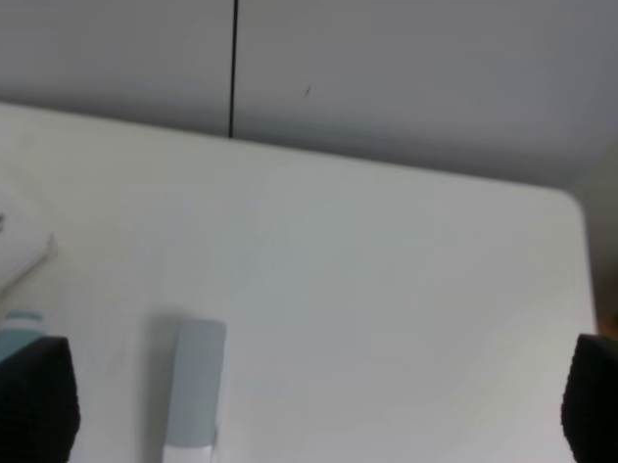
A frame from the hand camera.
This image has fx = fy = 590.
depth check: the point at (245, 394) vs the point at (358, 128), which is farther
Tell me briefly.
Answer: Farther: the point at (358, 128)
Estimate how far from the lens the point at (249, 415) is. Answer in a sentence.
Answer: I'd say 50.7 centimetres.
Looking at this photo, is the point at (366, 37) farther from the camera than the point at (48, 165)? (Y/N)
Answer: N.
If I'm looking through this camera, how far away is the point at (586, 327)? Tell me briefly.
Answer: 59.2 centimetres.
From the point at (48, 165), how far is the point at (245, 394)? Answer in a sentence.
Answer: It's about 29.3 centimetres.
